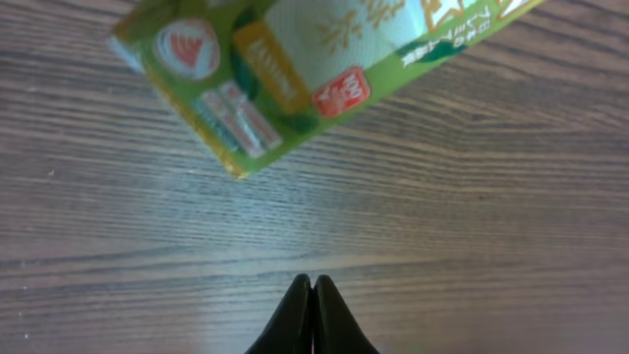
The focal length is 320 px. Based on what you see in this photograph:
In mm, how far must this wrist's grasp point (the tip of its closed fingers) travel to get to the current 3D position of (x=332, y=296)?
19

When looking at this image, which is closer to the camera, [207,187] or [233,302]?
[207,187]

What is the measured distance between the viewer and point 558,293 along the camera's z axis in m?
0.229

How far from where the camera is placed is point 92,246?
163mm

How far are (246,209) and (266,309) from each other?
0.080 m

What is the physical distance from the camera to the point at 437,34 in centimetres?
8.1

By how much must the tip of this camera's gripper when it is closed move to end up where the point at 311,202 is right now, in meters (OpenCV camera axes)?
(0.000, -0.021, 0.069)

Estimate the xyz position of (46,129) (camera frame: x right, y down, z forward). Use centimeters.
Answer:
(-10.9, -1.9, 13.0)

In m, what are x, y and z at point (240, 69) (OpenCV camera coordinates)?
(-0.017, -0.026, 0.077)

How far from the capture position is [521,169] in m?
0.167

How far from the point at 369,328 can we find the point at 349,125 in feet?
0.517

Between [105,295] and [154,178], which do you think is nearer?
[154,178]

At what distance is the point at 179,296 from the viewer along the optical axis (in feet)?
0.620

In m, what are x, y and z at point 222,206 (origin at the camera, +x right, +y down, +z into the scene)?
(-0.044, 0.015, 0.159)

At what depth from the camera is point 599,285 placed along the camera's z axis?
23.0 centimetres

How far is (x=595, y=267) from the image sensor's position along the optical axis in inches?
8.58

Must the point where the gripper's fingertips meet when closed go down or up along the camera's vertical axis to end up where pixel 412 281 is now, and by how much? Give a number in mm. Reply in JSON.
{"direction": "down", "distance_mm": 34}

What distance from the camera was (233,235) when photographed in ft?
0.555

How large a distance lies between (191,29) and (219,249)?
0.127 meters

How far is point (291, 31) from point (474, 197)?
0.144 m

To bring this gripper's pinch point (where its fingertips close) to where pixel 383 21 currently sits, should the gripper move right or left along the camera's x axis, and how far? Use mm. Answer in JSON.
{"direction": "right", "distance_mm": 17}

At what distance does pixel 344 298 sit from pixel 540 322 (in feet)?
0.543

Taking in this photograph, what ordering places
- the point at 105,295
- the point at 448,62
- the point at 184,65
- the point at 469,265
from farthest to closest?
the point at 469,265 > the point at 105,295 > the point at 448,62 > the point at 184,65

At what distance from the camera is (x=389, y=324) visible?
0.741 ft

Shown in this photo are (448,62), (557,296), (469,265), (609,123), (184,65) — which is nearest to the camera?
(184,65)

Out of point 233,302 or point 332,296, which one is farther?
point 233,302

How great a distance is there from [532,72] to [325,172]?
0.336 ft
